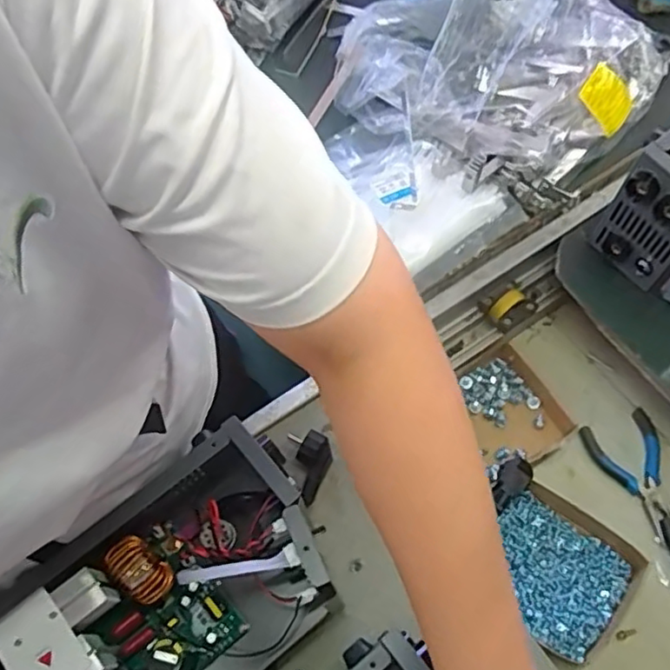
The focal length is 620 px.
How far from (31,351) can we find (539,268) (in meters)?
0.645

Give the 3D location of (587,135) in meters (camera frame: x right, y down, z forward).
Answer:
(0.306, -0.237, 0.785)

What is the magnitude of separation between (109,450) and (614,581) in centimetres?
55.5

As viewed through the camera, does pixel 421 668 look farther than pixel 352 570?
No

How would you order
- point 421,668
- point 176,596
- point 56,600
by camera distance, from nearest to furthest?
point 421,668, point 56,600, point 176,596

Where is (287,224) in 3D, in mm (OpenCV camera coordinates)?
(-20, -45, 268)

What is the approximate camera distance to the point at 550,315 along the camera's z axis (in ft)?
2.684

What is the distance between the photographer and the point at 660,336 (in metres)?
0.699

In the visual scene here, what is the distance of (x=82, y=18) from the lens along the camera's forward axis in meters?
0.209

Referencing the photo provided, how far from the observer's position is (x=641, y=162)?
635 mm

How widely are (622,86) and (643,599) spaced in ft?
1.981

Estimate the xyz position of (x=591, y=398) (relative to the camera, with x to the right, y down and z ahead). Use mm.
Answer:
(320, 81, 770)

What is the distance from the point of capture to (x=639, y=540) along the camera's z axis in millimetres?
684

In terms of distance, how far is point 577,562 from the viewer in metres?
0.665

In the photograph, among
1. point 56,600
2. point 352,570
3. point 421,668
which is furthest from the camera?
point 352,570

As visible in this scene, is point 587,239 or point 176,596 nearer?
point 176,596

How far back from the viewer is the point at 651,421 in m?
0.744

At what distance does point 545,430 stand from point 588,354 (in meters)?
0.123

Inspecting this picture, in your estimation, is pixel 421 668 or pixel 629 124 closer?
pixel 421 668

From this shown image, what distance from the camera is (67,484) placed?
35.3cm

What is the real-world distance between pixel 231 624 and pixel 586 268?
566 millimetres

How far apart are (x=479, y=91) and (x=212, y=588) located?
68.0 centimetres

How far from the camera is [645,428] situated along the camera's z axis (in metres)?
0.742
